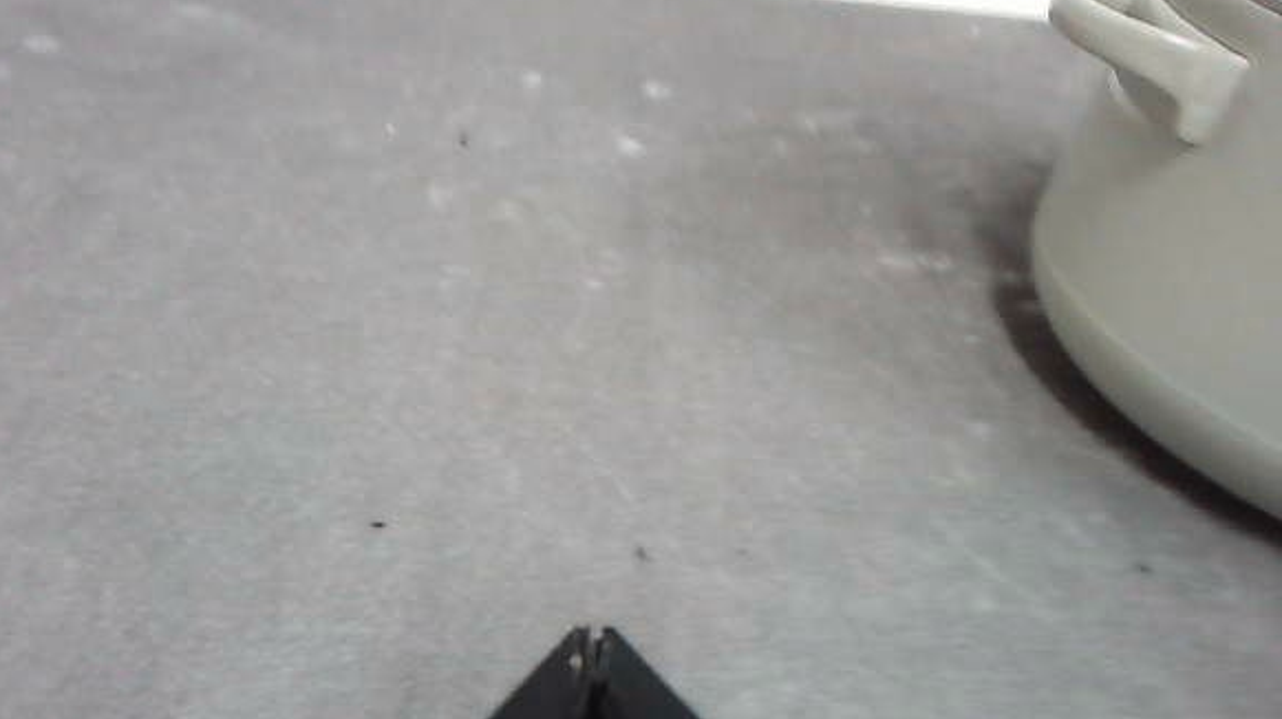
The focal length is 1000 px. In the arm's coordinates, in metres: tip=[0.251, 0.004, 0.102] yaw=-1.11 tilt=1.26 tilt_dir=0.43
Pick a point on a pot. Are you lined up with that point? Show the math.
Pot: at (1170, 261)
Where the gripper would land if lowered straight down: below the picture
Gap right in the picture ≈ 0.173 m
Gap up in the picture ≈ 0.180 m
Picture right, in the arm's axes = (cos(yaw), sin(yaw)) = (cos(-1.11), sin(-1.11)) = (0.445, -0.896)
Picture up, in the arm's axes = (-sin(yaw), cos(yaw)) = (0.896, 0.445)
Move = gap right * picture right + gap up * picture up = 0.173 * (0.445, -0.896) + 0.180 * (0.896, 0.445) = (0.238, -0.075) m
Goal = tip + move = (0.251, 0.004) + (0.238, -0.075) = (0.489, -0.071) m
Distance to move = sqrt(0.238^2 + (-0.075)^2) = 0.250 m
Lined up (within 0.02 m)? 0.250 >= 0.02, so no
